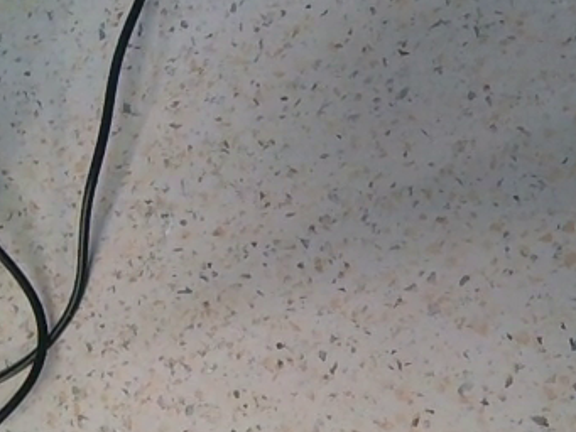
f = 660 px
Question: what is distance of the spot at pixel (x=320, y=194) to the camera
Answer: It's about 205 mm away.

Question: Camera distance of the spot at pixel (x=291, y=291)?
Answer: Its depth is about 205 mm.

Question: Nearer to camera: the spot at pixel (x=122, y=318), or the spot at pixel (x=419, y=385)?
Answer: That would be the spot at pixel (x=419, y=385).

